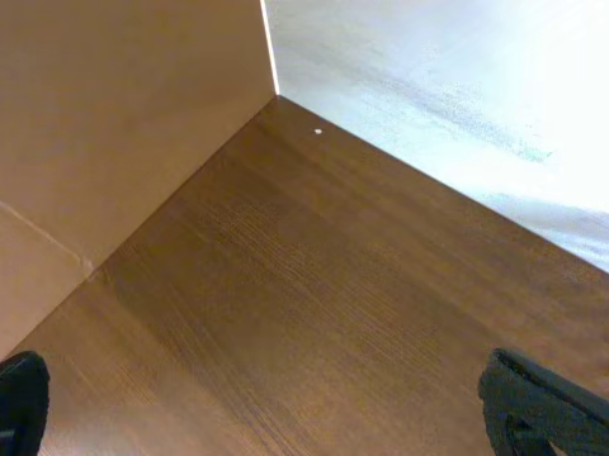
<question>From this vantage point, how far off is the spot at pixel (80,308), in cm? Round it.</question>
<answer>56 cm</answer>
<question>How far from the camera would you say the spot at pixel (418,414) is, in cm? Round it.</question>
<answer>47 cm</answer>
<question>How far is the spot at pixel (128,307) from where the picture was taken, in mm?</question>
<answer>561 mm</answer>
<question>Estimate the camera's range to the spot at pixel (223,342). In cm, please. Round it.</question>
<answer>53 cm</answer>
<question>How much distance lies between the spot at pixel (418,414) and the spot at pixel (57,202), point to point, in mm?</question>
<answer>490 mm</answer>
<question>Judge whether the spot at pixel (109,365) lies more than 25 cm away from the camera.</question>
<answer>yes</answer>
